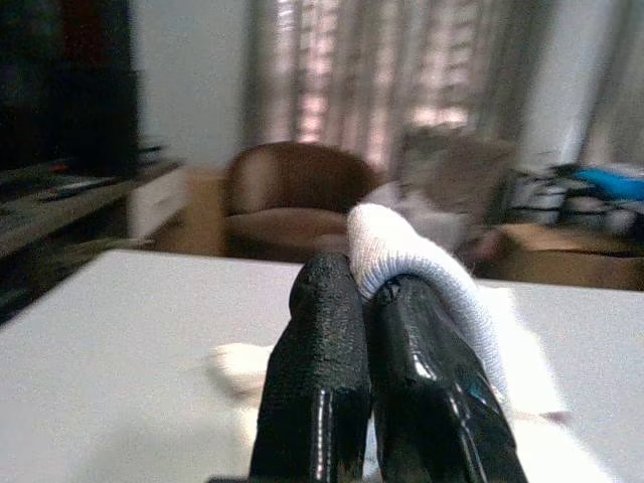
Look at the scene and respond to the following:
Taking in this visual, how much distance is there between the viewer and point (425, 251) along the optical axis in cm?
8.1

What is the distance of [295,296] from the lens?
8.5 centimetres

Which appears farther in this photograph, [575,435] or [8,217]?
[8,217]

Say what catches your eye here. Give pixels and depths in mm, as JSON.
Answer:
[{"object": "fabric", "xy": [412, 258], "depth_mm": 80}]

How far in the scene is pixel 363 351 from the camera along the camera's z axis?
0.066 m

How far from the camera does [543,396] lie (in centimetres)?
39.3

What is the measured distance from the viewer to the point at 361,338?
0.068 m

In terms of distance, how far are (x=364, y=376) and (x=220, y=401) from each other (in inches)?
13.25

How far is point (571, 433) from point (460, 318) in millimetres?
379

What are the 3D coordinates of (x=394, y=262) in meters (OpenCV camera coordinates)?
(0.014, 0.004, 0.080)

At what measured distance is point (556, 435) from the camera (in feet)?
1.132

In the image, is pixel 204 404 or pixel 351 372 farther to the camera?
pixel 204 404

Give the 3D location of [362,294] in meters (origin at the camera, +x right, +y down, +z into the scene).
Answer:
(0.008, 0.010, 0.080)

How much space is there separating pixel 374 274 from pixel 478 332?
0.024 metres

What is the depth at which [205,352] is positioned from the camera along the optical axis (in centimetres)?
42.2

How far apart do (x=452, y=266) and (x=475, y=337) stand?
15 mm

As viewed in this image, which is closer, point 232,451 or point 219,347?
point 232,451

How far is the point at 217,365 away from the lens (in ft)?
1.327
